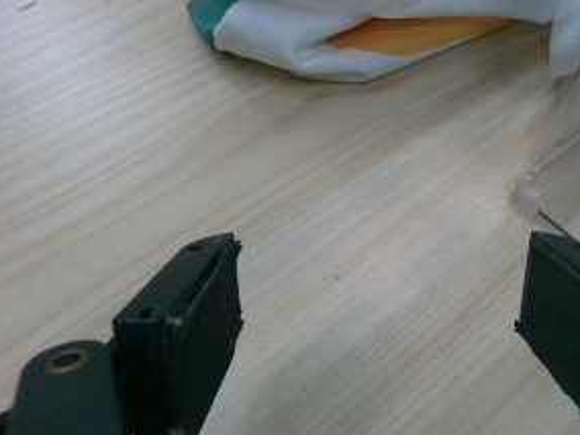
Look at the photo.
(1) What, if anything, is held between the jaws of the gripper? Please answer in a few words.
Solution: Nothing; the jaws are empty.
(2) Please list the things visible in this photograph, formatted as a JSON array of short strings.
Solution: ["black gripper jaws", "light wood-grain surface", "white, orange and green soft material", "clear transparent object"]
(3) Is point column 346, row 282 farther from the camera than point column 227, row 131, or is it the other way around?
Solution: point column 227, row 131
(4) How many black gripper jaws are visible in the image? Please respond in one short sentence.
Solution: Two black gripper jaws are visible.
